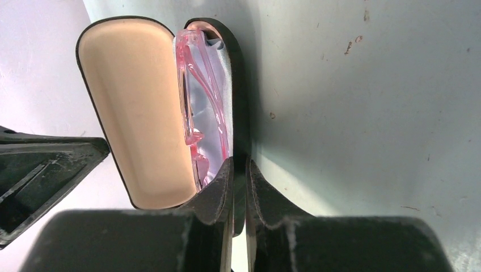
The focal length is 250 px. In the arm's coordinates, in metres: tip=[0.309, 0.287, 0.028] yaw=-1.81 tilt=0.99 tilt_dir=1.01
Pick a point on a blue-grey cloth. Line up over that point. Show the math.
Blue-grey cloth: at (205, 118)
Going straight down, the gripper lands at: (261, 153)
Gap right in the image: about -0.029 m
Gap up in the image: about 0.020 m
Image right, in the arm's axes = (cos(yaw), sin(yaw)) = (cos(-1.81), sin(-1.81)) = (-0.237, -0.972)
Image up, in the arm's axes = (-sin(yaw), cos(yaw)) = (0.972, -0.237)
Move = gap right * image right + gap up * image up = -0.029 * (-0.237, -0.972) + 0.020 * (0.972, -0.237) = (0.026, 0.023) m
New position = tip + move = (0.309, 0.287) + (0.026, 0.023) = (0.335, 0.310) m
Length of the move = sqrt(0.026^2 + 0.023^2) = 0.035 m
Lined up before the move (within 0.02 m)? 0.035 >= 0.02, so no
